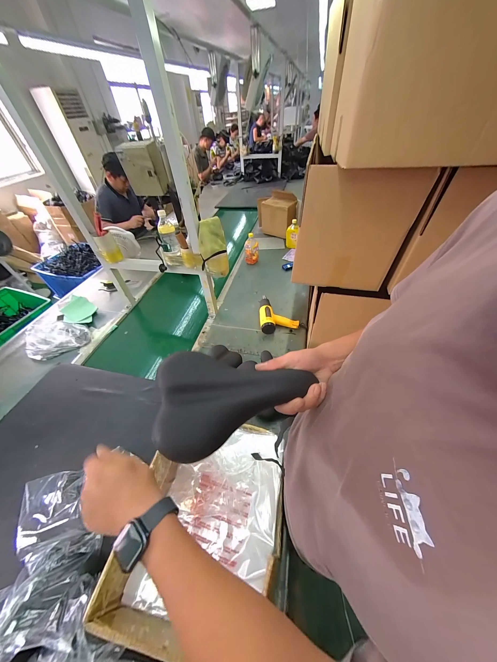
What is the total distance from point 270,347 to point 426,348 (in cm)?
83.4

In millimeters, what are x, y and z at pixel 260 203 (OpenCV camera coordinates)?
(96, -1007, 1678)

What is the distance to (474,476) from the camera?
0.422 feet

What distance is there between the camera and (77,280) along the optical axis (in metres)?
1.72

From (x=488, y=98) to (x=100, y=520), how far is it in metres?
0.89

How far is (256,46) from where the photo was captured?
1.40 meters

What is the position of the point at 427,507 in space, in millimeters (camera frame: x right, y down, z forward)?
(123, 121, 146)

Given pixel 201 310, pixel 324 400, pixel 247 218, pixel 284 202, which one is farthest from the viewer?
pixel 247 218

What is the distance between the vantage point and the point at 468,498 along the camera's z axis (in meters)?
0.13

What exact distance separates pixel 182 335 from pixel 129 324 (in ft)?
1.05

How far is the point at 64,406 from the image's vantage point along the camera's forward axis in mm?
837

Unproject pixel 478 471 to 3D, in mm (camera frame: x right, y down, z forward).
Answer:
(138, 84, 128)

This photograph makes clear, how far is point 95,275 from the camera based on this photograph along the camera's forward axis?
1540 mm

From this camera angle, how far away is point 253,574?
469 mm

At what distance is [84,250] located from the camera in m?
1.84

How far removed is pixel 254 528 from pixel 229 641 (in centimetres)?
37.2

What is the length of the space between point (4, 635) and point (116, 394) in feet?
1.93

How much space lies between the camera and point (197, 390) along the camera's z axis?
31.4cm

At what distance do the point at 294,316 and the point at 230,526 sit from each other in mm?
882

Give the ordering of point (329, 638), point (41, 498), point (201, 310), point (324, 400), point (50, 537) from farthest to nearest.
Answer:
point (201, 310) → point (329, 638) → point (41, 498) → point (50, 537) → point (324, 400)

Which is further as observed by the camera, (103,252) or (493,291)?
(103,252)

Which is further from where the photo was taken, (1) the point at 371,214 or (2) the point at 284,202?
(2) the point at 284,202

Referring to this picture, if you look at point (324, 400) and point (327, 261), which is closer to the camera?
point (324, 400)
